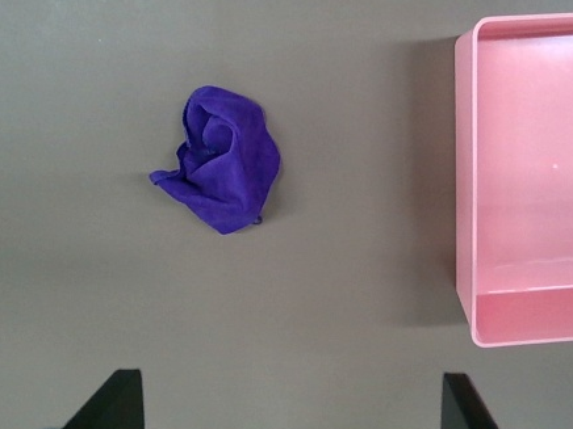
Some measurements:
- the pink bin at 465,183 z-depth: 499 mm
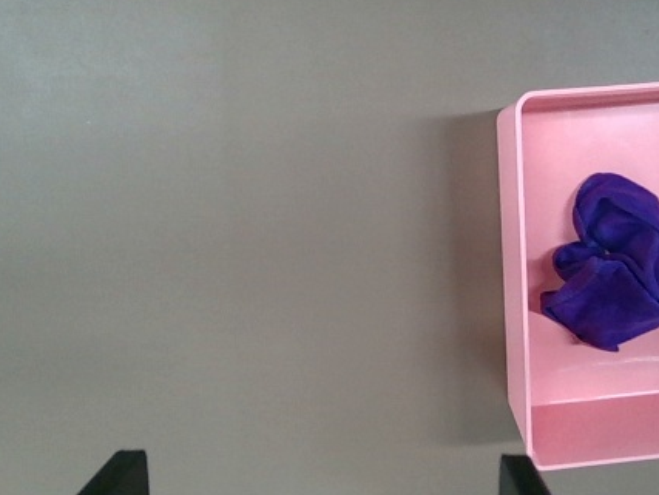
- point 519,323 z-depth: 500 mm
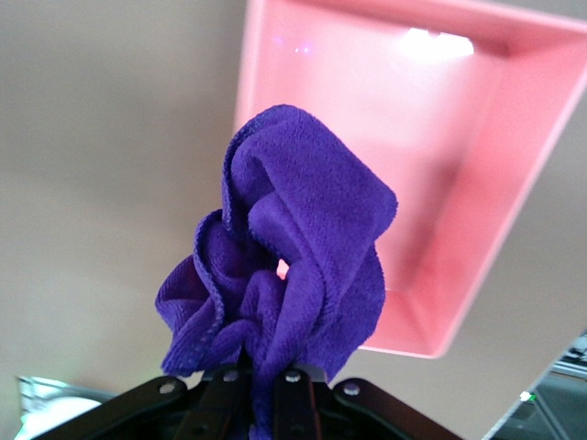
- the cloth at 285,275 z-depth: 148 mm
